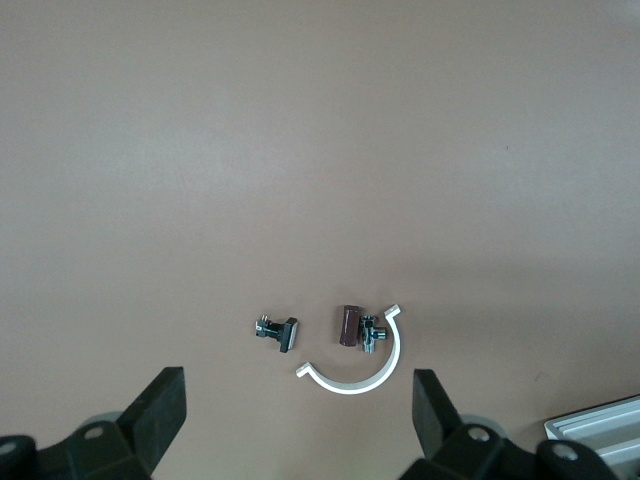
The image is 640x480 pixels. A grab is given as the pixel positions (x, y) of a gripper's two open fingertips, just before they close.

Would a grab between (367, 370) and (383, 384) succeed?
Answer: Yes

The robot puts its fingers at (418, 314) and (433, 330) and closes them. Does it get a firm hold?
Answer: No

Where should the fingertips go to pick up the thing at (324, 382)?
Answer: [[373, 359], [391, 382]]

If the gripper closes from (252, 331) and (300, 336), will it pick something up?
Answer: Yes

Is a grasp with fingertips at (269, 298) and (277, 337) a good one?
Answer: No

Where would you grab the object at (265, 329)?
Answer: [[252, 328], [300, 336]]

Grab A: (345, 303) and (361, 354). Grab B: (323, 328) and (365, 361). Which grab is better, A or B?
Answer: A

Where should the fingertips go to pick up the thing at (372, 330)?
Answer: [[354, 351], [371, 308]]

